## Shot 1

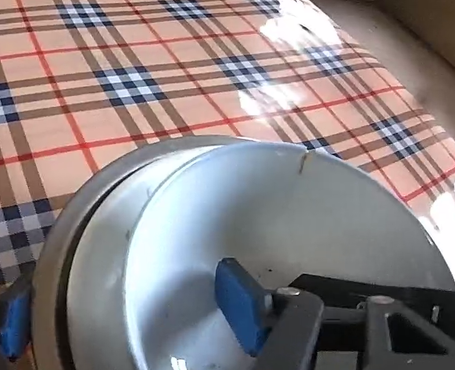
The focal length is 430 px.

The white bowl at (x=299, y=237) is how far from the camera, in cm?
around 17.9 centimetres
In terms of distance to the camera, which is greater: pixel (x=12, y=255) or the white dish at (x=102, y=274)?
pixel (x=12, y=255)
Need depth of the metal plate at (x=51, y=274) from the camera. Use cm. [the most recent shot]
around 11.0 centimetres
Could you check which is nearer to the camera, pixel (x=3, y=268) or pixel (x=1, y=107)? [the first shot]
pixel (x=3, y=268)
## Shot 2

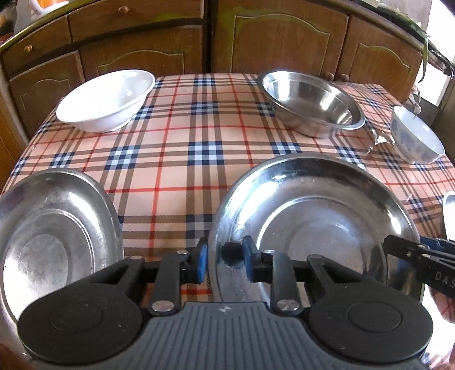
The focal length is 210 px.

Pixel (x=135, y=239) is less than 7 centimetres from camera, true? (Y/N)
N
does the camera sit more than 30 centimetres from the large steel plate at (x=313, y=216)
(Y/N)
N
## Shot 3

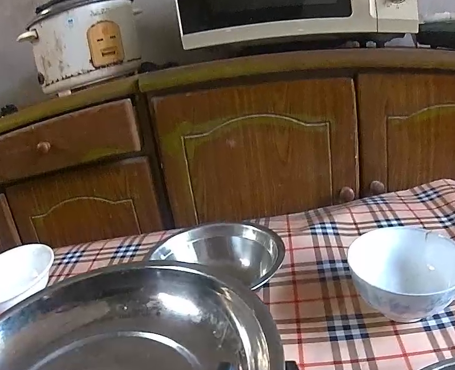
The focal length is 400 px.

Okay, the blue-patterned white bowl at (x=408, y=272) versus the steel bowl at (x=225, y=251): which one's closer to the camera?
the blue-patterned white bowl
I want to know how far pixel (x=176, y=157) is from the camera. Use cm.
around 74.7 centimetres
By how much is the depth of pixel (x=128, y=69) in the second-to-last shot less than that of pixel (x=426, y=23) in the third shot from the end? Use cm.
142.2 centimetres
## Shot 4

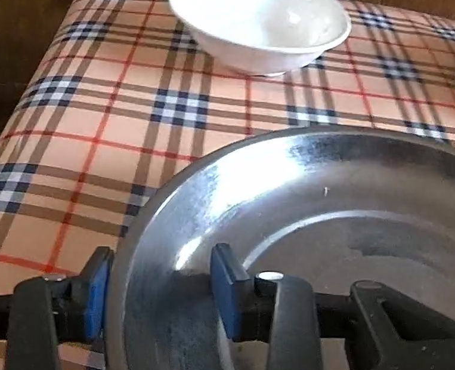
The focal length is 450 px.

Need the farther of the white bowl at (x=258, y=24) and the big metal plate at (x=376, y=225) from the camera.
the white bowl
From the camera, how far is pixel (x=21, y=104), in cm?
around 31.4 centimetres
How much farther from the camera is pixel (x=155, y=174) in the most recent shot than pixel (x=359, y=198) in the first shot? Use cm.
10.3 centimetres
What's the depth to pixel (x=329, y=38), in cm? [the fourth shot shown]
around 34.8 centimetres
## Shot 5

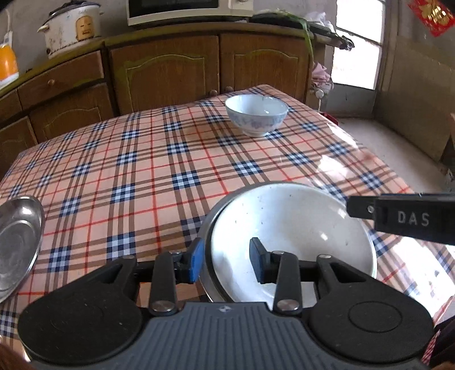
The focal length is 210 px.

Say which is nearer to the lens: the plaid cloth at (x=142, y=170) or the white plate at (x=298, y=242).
the white plate
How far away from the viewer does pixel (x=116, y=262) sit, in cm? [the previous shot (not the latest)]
around 13.9 centimetres
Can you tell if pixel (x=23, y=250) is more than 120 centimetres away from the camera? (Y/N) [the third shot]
N
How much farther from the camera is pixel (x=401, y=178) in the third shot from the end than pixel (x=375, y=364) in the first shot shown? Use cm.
63.3 centimetres
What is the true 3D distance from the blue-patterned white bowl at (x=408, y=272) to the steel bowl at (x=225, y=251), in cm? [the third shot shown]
around 22.4 centimetres
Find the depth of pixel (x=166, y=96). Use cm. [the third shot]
around 71.1 centimetres
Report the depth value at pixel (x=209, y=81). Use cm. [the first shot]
around 31.0 centimetres
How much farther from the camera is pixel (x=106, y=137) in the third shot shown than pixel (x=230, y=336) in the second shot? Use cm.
68.1 centimetres
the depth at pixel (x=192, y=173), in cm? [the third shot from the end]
around 75.5 centimetres
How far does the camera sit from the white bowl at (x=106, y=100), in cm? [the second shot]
around 27.5 centimetres
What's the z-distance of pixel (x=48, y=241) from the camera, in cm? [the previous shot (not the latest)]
around 22.4 centimetres
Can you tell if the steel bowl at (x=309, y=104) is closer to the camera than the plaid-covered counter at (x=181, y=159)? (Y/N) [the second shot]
N
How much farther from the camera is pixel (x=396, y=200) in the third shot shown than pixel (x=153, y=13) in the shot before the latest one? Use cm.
20.9 centimetres
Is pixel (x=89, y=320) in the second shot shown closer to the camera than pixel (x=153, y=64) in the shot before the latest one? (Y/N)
Y
